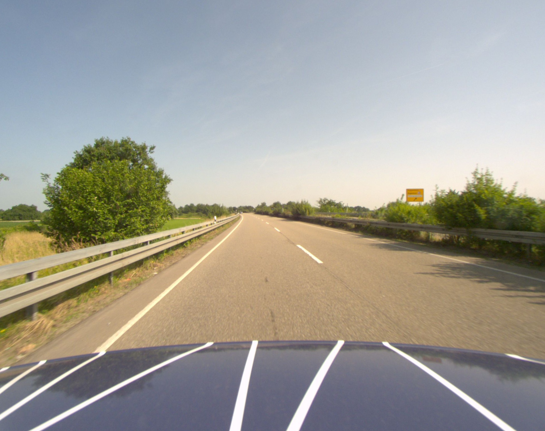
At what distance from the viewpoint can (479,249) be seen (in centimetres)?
874

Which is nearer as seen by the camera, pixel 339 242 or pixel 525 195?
pixel 525 195

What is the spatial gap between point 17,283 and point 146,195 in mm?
8720

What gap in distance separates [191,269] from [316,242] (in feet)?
23.7

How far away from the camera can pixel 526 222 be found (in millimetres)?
7365

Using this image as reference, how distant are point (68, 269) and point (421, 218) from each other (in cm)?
1189

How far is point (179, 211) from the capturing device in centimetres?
4563

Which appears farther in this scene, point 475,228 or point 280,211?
point 280,211

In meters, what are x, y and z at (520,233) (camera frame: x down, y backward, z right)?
(0.49, -7.50, 6.75)

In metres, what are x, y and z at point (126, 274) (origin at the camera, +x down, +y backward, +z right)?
(1.58, -6.59, -3.97)

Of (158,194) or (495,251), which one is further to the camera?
(158,194)

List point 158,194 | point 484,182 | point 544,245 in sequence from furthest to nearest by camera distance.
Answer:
point 158,194, point 484,182, point 544,245

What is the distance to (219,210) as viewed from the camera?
5910 centimetres

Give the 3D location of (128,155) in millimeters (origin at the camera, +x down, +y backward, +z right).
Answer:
(-9234, -37695, -22466)

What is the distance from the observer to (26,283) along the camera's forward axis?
3326mm

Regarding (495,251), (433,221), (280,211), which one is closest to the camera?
(495,251)

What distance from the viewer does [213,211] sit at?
5942 cm

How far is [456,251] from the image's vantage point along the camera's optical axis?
31.1ft

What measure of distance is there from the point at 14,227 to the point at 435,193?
57144 mm

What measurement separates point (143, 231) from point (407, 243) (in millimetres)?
11715

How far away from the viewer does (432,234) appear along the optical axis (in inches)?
417

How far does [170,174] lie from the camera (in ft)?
147

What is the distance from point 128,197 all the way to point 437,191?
1258cm
